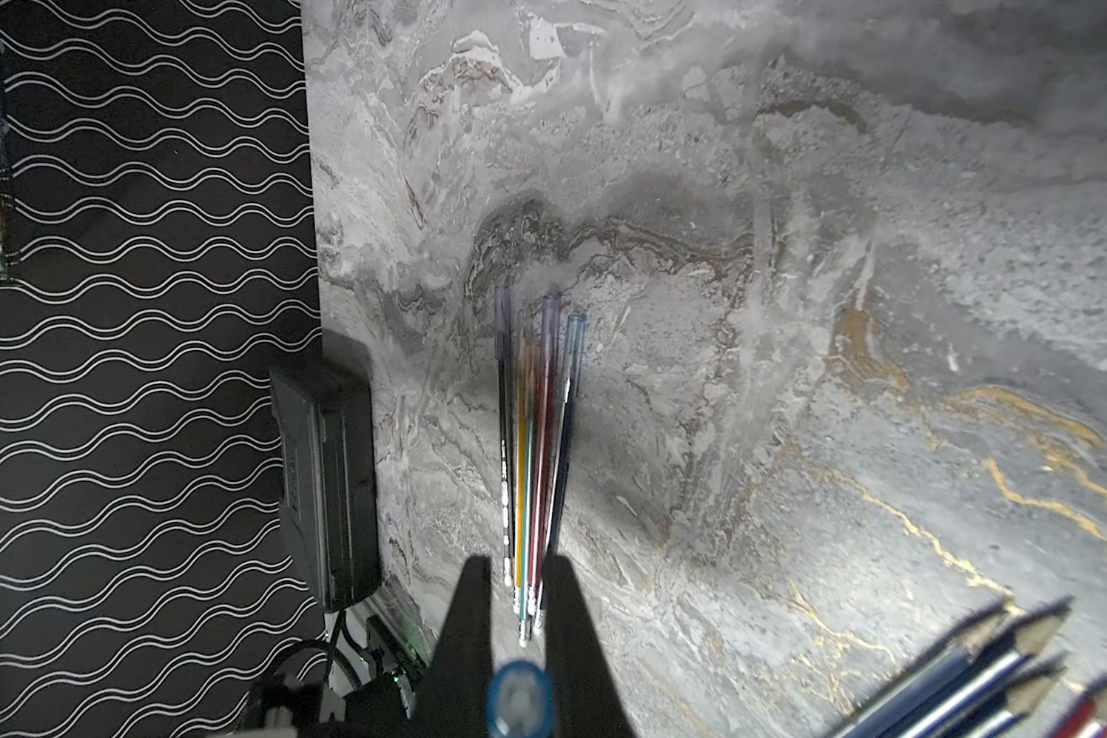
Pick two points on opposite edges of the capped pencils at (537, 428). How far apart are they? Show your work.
Actual size ≈ 22.1 cm
Opposite edges: (529, 642), (542, 299)
Apparent size = sqrt((542 - 529)^2 + (642 - 299)^2) = 343 px
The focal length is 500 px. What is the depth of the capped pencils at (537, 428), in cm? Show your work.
Distance from the camera = focal length * actual size / apparent size = 500 * 22.1 / 343 = 32.2 cm
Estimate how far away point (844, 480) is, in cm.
18.2
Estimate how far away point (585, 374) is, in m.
0.282
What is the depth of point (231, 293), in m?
0.651
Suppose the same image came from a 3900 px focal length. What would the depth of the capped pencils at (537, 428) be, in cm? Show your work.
Distance from the camera = focal length * actual size / apparent size = 3900 * 22.1 / 343 = 251.3 cm
